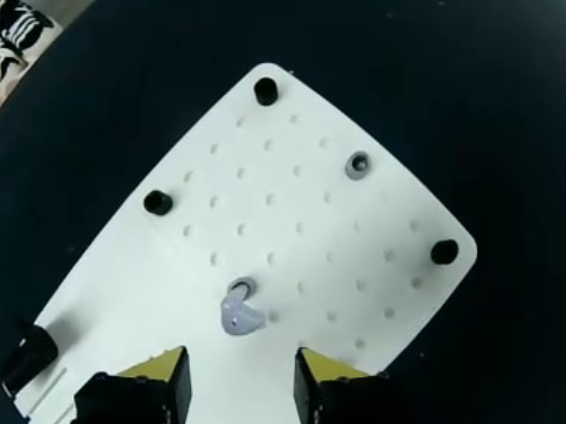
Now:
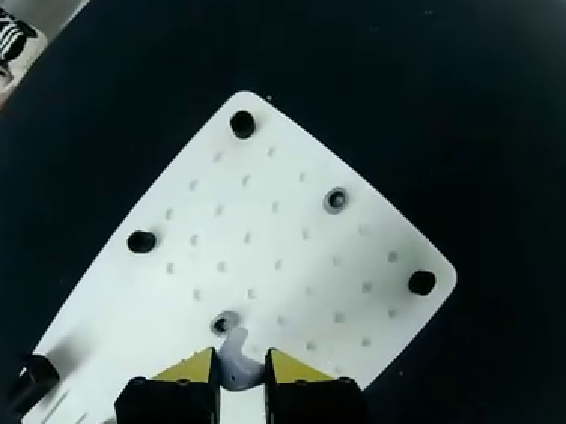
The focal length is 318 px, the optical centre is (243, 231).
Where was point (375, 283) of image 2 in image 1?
[397, 251]
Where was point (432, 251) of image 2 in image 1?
[453, 222]
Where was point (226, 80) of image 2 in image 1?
[246, 57]
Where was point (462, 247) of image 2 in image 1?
[483, 222]
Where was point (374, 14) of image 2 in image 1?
[391, 1]
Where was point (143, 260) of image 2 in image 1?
[159, 223]
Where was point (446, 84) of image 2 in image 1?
[460, 68]
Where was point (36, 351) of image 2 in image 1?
[37, 322]
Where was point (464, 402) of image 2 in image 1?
[484, 385]
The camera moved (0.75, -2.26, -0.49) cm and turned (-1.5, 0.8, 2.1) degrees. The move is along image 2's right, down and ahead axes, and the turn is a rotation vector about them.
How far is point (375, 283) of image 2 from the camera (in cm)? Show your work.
Match in image 1: (397, 251)
Lens distortion: too large to triangulate
Estimated depth ≈ 14.6 cm
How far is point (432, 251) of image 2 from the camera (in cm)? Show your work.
Match in image 1: (453, 222)
Lens distortion: too large to triangulate
Estimated depth ≈ 14.2 cm
